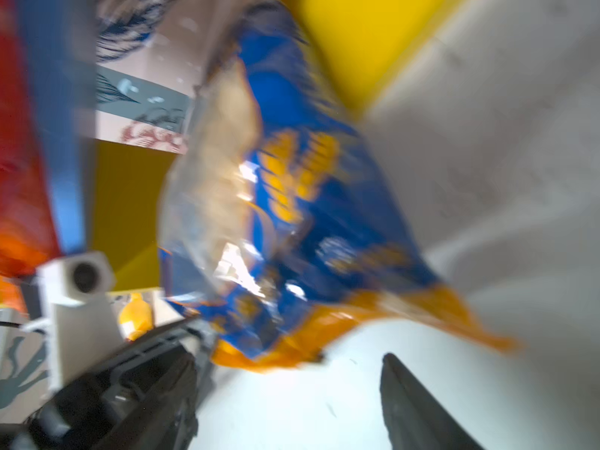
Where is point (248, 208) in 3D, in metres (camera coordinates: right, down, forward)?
(-0.022, -0.007, 0.106)

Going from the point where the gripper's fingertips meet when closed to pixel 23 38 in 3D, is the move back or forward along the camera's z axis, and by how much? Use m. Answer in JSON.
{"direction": "back", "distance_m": 0.023}

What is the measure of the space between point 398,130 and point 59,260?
225mm

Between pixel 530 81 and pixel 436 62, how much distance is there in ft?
0.124

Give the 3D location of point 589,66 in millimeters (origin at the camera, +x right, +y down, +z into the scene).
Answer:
(88, -45, 80)

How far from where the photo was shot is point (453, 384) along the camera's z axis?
0.356 ft

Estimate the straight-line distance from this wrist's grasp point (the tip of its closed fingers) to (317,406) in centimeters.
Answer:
10.2

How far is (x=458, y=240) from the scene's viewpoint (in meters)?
0.108

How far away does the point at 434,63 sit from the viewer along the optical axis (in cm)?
11.6

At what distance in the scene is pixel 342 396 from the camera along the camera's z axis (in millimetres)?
155

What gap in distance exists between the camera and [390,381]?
8.7 cm

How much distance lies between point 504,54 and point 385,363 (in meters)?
0.115

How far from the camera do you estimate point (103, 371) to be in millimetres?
147

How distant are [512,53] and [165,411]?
160 millimetres

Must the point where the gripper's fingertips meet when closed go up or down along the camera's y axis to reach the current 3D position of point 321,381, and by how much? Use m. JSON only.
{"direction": "down", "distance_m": 0.048}

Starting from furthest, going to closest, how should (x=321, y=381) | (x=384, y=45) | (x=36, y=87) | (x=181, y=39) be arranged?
(x=181, y=39), (x=321, y=381), (x=384, y=45), (x=36, y=87)

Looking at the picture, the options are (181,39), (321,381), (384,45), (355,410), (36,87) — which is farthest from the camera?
(181,39)

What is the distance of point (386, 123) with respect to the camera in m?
0.135

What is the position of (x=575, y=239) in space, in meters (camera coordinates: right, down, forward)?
(0.086, 0.004, 0.083)

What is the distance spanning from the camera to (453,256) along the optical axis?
109mm

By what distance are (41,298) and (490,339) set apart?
10.06 inches

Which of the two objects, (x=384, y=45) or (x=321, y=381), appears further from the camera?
(x=321, y=381)

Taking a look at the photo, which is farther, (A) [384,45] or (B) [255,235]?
(A) [384,45]

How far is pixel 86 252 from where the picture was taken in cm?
18.4

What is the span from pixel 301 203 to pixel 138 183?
1.062 feet

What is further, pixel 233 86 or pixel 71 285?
pixel 71 285

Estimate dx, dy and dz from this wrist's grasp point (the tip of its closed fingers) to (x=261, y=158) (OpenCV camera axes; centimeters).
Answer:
(-1.1, -7.5, 0.9)
